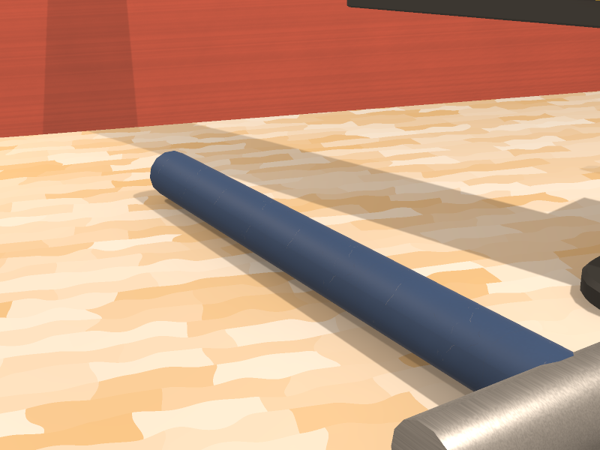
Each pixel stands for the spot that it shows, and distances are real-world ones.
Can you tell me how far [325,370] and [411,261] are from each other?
10.1 centimetres

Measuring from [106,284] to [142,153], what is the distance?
0.21 m

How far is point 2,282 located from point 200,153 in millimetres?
210

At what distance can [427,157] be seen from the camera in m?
0.53

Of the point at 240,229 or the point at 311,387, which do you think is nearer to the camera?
the point at 311,387

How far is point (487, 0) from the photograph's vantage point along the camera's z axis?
1.354 feet

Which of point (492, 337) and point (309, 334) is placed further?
point (309, 334)

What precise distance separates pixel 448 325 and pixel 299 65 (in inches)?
18.11

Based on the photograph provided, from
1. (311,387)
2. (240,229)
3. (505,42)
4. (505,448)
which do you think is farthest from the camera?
(505,42)

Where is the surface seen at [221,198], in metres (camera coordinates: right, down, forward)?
(-0.036, -0.012, 0.389)

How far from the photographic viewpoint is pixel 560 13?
0.39 metres

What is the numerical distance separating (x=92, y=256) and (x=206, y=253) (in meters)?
0.05

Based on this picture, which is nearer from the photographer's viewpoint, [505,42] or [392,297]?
[392,297]

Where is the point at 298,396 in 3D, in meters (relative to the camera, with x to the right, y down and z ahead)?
(-0.001, 0.054, 0.269)

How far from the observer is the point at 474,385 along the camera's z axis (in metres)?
0.26

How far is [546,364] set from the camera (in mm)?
235

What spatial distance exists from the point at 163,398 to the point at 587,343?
147 millimetres

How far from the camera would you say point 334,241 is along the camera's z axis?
1.066ft

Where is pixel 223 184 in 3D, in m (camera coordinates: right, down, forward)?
(-0.036, -0.019, 0.397)

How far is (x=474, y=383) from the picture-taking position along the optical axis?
0.26m

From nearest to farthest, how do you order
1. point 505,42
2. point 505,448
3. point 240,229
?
point 505,448 < point 240,229 < point 505,42

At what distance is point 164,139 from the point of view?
58.1 centimetres

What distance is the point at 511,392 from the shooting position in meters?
0.22
